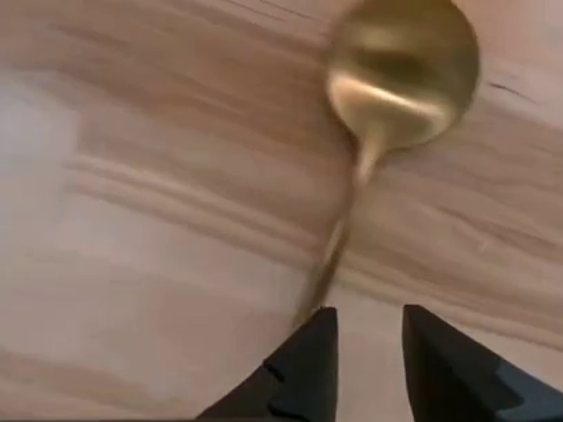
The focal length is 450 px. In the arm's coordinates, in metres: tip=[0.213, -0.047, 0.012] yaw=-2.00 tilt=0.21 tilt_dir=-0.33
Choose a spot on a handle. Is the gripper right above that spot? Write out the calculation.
Handle: pixel (327, 276)
Spot straight below the gripper: (365, 296)
Error right in the image: about -0.012 m
Error up in the image: about 0.007 m
Image right, in the arm's axes = (cos(yaw), sin(yaw)) = (cos(-2.00), sin(-2.00)) = (-0.416, -0.909)
Image up, in the arm's axes = (-sin(yaw), cos(yaw)) = (0.909, -0.416)
Move = error right * image right + error up * image up = -0.012 * (-0.416, -0.909) + 0.007 * (0.909, -0.416) = (0.011, 0.008) m
Goal = tip + move = (0.213, -0.047) + (0.011, 0.008) = (0.224, -0.039) m
Length of the move = sqrt(0.011^2 + 0.008^2) = 0.014 m
Lined up (within 0.02 m)? 0.014 < 0.02, so yes
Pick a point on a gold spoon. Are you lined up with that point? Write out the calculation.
Gold spoon: pixel (396, 69)
Spot straight below the gripper: (365, 296)
Error right in the image: about 0.006 m
Error up in the image: about 0.063 m
Image right, in the arm's axes = (cos(yaw), sin(yaw)) = (cos(-2.00), sin(-2.00)) = (-0.416, -0.909)
Image up, in the arm's axes = (-sin(yaw), cos(yaw)) = (0.909, -0.416)
Move = error right * image right + error up * image up = 0.006 * (-0.416, -0.909) + 0.063 * (0.909, -0.416) = (0.055, -0.032) m
Goal = tip + move = (0.213, -0.047) + (0.055, -0.032) = (0.268, -0.079) m
Length of the move = sqrt(0.055^2 + (-0.032)^2) = 0.064 m
Lined up (within 0.02 m)? 0.064 >= 0.02, so no
